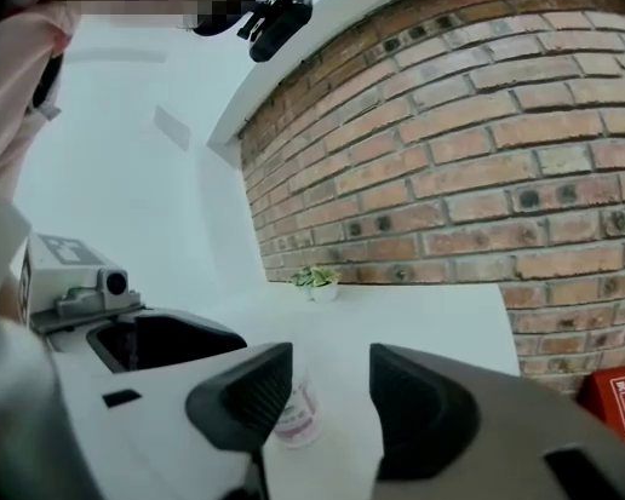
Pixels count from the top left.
Operator: Find the distance between the surface at (x=414, y=248) and the camera. Use m. Tell me briefly.
Robot: About 0.348 m.
Operator: What is the distance between the camera and the surface at (x=436, y=200) (m)? Tell me briefly.
Robot: Estimated at 0.299 m.
Operator: What is the distance between the camera and the surface at (x=391, y=168) (m)? Tell me briefly.
Robot: About 0.348 m from the camera.
Operator: At what distance from the camera does the surface at (x=379, y=205) appear (m)? Tell me briefly.
Robot: Approximately 0.386 m.
Operator: Given 0.28 m, is the surface at (x=159, y=242) nearer the camera than that?
Robot: no
Operator: Depth estimate for the surface at (x=492, y=224), please. Use m. Tell me briefly.
Robot: 0.233 m from the camera.
Operator: Estimate how far the surface at (x=159, y=242) lies from the surface at (x=382, y=208) in the physical scene. Use m. Tell me briefly.
Robot: ~0.805 m
